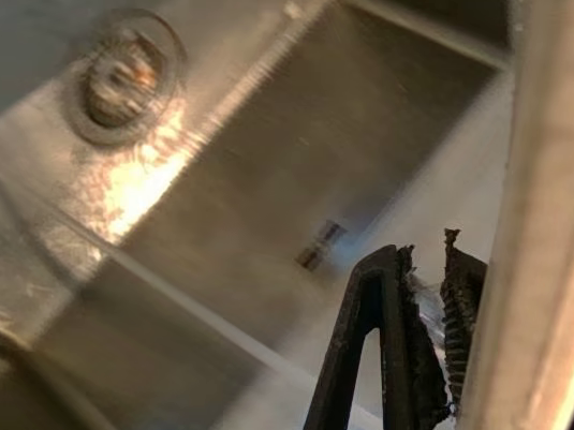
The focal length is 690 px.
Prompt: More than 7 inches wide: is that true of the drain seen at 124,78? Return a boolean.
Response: False

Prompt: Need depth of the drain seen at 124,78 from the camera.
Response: Around 0.565 metres.

